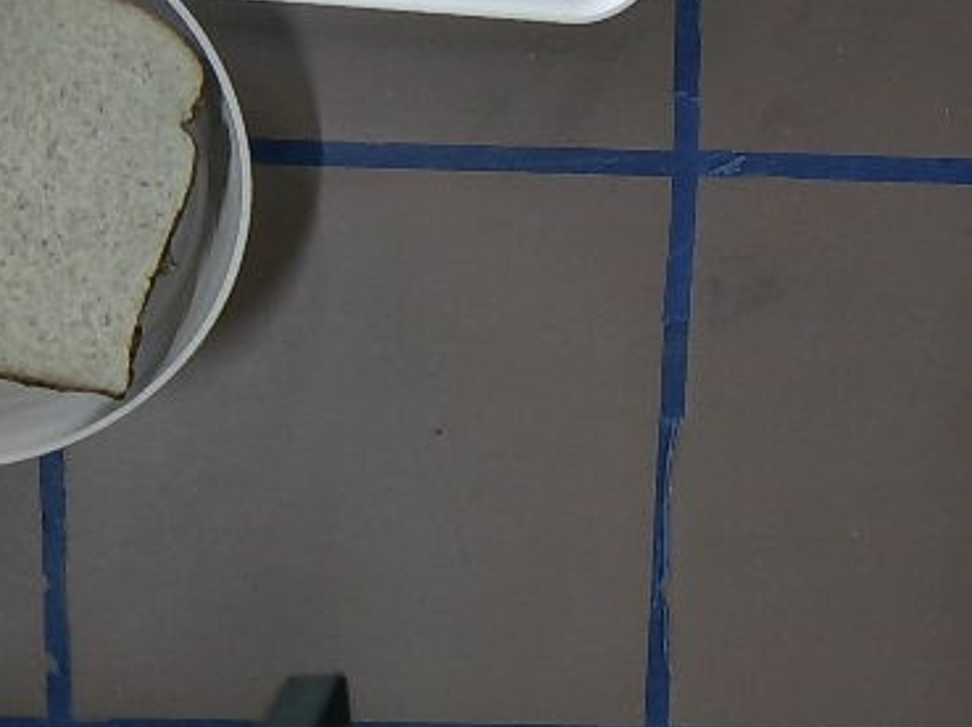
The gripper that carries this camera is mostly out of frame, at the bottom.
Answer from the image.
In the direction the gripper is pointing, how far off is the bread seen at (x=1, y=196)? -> 27 cm
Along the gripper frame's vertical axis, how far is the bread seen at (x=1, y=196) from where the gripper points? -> Up by 5 cm
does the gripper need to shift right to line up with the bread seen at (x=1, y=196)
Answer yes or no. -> No
